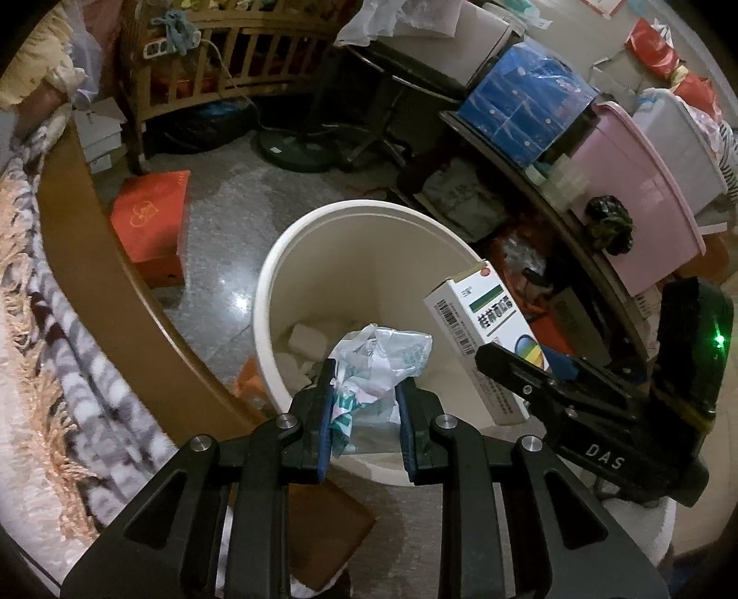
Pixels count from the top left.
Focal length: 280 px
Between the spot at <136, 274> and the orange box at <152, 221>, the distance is 522mm.
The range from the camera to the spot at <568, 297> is 766mm.
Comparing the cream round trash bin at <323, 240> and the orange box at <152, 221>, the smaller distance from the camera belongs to the cream round trash bin.
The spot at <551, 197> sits 661mm from the camera.
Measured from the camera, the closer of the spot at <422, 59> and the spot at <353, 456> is the spot at <353, 456>.
